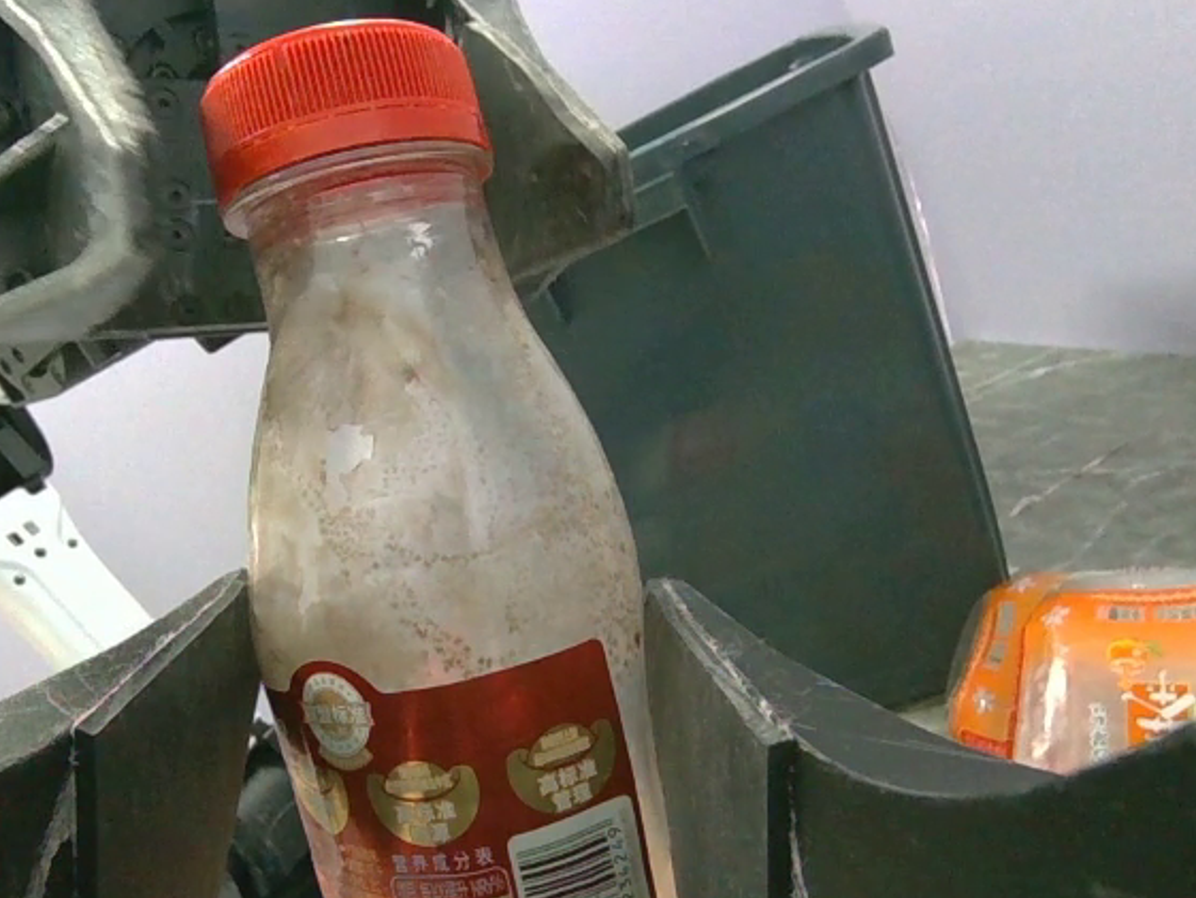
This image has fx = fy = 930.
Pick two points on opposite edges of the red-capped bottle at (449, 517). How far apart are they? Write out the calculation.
Actual size ≈ 5.3 cm
Opposite edges: (251, 542), (621, 496)
Size in the image = sqrt((621 - 251)^2 + (542 - 496)^2) = 373 px
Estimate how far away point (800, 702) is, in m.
0.091
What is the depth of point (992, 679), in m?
0.425
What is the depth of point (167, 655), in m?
0.106
